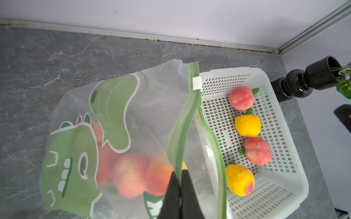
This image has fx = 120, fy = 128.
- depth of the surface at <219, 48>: 48.8 cm
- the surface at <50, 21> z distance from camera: 33.7 cm
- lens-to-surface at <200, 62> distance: 44.6 cm
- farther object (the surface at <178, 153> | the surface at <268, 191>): the surface at <268, 191>
